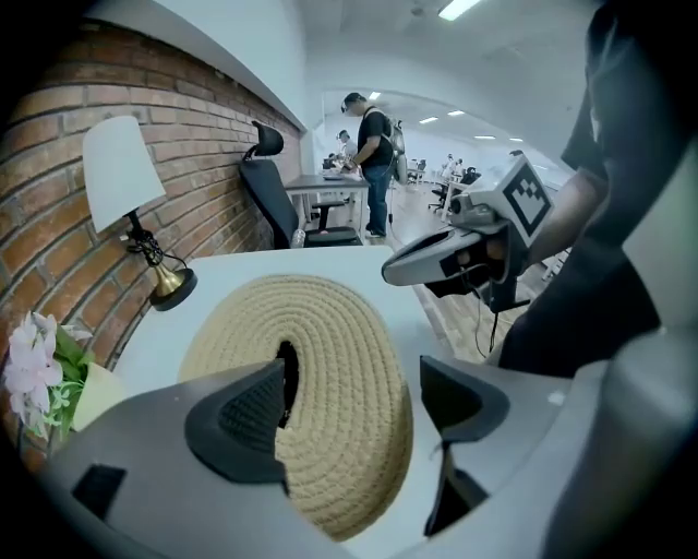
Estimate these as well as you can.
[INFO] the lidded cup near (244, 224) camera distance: No lidded cup in this image.
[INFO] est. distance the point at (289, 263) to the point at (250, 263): 108 mm.
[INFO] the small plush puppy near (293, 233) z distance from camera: Can't see any small plush puppy.
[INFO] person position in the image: (375, 143)
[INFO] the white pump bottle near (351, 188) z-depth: Not in view.
